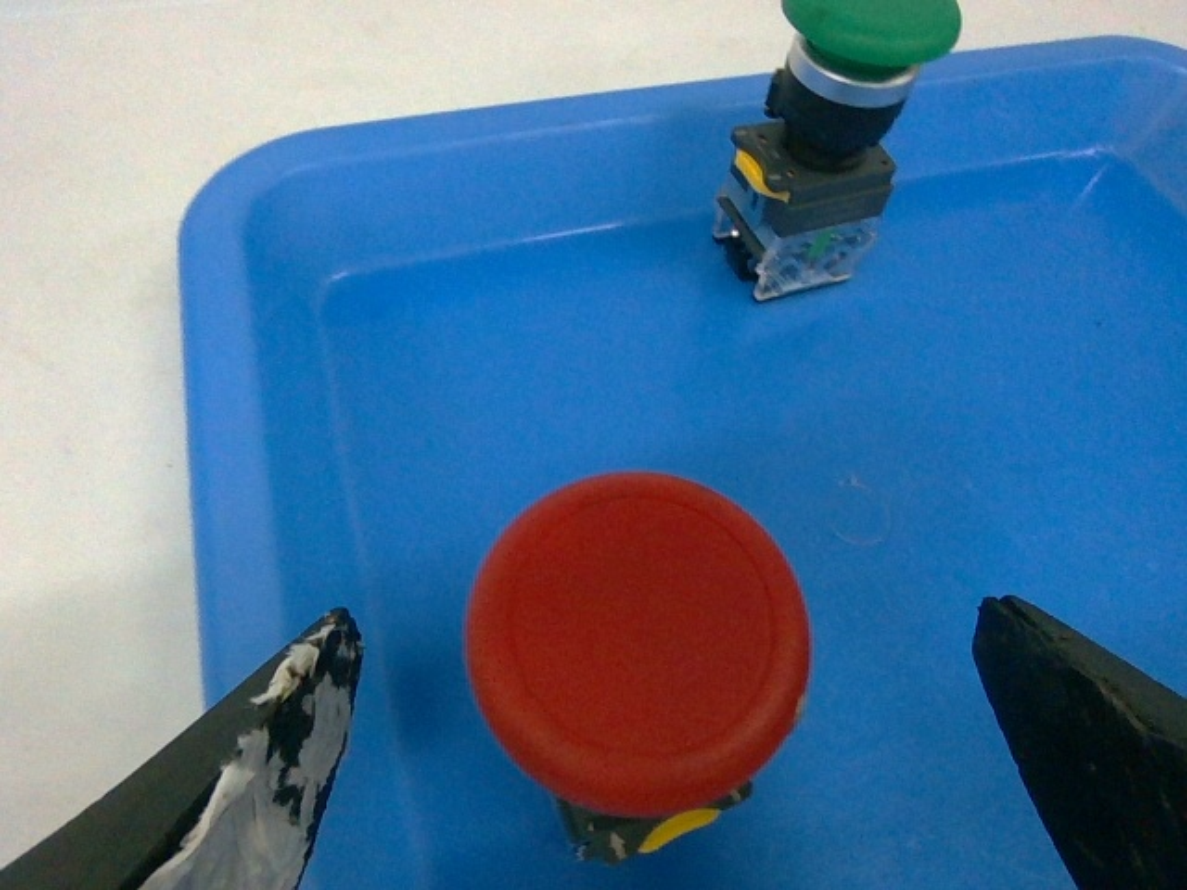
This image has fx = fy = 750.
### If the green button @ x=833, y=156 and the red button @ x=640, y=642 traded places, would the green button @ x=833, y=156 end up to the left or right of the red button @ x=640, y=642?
left

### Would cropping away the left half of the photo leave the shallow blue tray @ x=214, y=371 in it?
no

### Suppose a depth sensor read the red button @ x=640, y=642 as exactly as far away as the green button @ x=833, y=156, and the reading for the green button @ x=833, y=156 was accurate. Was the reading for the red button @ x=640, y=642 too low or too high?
too high

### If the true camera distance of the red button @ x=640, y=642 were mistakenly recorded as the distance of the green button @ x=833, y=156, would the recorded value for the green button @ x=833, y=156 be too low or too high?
too low

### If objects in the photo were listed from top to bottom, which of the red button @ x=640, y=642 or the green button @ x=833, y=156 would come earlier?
the green button

